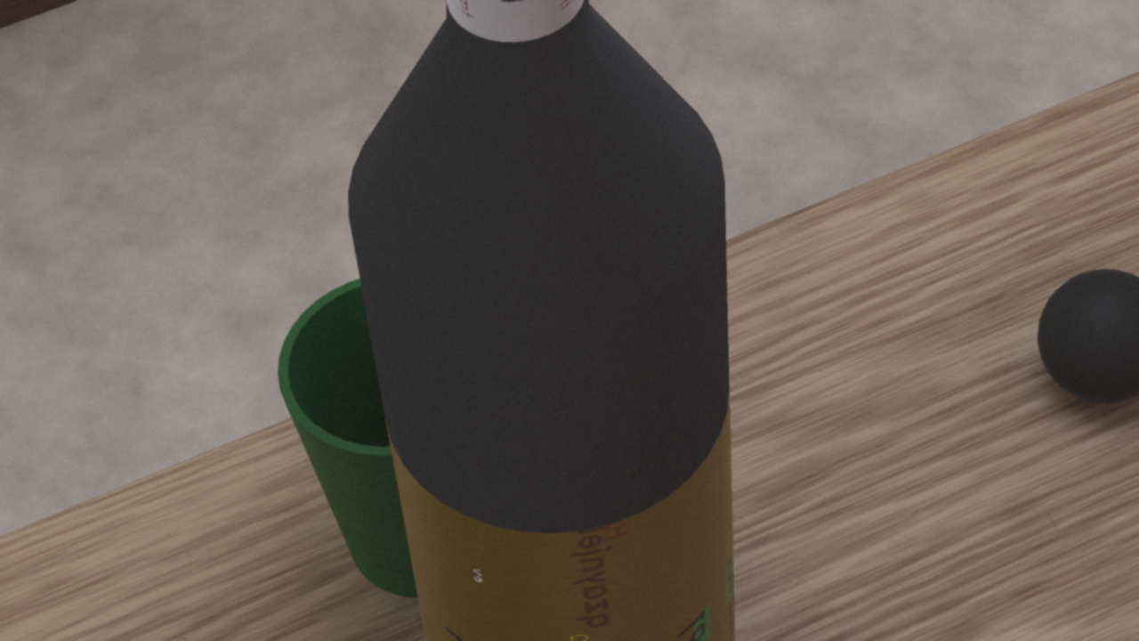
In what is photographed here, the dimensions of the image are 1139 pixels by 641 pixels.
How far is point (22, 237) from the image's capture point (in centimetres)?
219.4

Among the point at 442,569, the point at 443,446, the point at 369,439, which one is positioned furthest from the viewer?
the point at 369,439

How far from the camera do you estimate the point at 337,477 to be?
0.79 meters

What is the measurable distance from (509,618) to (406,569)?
0.13 meters

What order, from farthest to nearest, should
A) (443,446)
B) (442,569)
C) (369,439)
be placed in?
(369,439) > (442,569) > (443,446)

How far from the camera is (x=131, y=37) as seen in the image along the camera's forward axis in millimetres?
2331

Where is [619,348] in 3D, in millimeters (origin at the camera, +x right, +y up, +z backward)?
(11, -6, -618)

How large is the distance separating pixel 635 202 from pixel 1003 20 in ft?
5.67

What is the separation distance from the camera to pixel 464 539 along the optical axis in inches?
26.86

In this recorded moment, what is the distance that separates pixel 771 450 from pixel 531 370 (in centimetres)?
26.5

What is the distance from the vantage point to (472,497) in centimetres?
66.4

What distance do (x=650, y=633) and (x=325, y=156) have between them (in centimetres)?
154.9

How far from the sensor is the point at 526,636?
0.71 m

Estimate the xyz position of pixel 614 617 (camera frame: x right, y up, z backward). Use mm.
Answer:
(12, -76, -700)

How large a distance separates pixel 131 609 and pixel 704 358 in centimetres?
27.2

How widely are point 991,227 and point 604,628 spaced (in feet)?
0.92

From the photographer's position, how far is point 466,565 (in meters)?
0.69

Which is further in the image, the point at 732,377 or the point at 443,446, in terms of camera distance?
the point at 732,377

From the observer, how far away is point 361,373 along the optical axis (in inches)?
32.73

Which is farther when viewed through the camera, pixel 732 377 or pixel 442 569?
pixel 732 377

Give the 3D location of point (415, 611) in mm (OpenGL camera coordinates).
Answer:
(-48, -89, -841)

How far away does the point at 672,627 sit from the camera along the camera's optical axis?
71.7cm

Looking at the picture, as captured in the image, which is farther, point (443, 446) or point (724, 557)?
point (724, 557)
